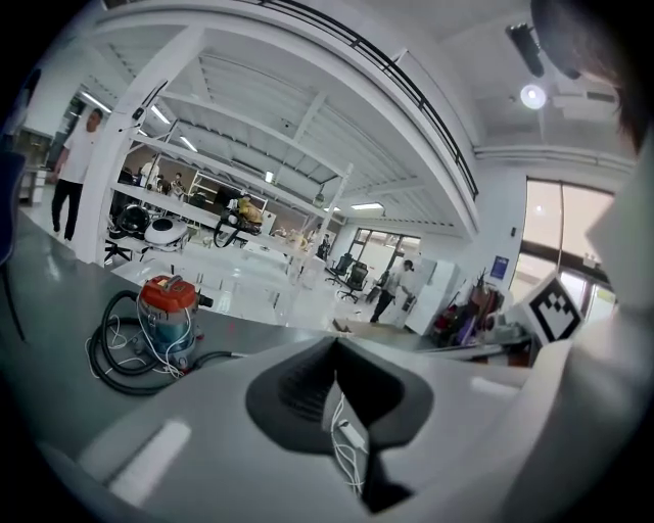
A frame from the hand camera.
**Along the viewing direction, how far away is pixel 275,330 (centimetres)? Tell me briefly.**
The camera sees pixel 275,330 at a depth of 130.9 centimetres.

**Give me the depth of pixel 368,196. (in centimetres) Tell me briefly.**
The z-distance from the camera to pixel 368,196 is 382.9 centimetres.

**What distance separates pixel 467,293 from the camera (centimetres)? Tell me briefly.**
Seen from the camera, pixel 467,293 lies at a depth of 226.8 centimetres.

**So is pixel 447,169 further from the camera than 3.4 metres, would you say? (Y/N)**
N

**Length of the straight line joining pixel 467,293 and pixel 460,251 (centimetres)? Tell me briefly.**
The Euclidean distance from pixel 467,293 to pixel 460,251 measures 123.6 centimetres.

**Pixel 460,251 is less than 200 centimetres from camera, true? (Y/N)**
N

